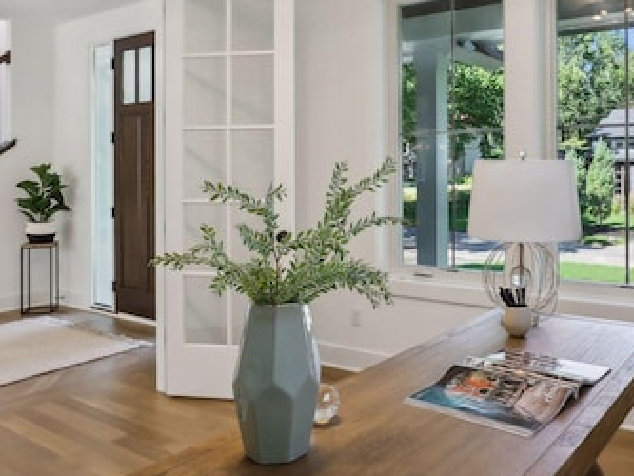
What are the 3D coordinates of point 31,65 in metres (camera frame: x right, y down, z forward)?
(-2.59, -1.61, 6.01)

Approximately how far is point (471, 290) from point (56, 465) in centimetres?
206

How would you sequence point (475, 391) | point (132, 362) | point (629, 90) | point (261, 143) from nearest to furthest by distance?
point (475, 391), point (629, 90), point (261, 143), point (132, 362)

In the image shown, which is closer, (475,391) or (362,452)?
(362,452)

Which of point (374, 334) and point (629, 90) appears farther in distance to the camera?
point (374, 334)

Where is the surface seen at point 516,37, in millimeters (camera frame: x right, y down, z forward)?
(1040, -1045, 3005)

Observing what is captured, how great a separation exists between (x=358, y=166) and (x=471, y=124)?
2.40ft

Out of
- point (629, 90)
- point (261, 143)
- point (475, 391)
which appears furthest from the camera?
point (261, 143)

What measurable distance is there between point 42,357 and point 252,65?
8.00ft

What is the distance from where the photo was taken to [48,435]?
125 inches

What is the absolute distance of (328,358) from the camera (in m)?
4.01

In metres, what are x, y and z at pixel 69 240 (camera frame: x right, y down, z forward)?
(-2.26, 0.00, 6.17)

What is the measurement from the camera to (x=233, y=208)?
349cm

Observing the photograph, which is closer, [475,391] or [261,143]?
[475,391]

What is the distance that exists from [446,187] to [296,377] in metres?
2.54

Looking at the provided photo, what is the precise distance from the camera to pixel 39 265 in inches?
244

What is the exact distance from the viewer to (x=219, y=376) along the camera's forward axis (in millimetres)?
3503

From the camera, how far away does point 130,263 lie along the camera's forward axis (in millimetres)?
5603

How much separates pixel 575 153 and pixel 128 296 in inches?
157

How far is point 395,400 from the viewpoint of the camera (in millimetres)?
1487

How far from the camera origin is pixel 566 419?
4.32ft

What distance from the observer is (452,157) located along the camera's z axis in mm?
3472

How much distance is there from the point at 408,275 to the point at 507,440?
2475 mm
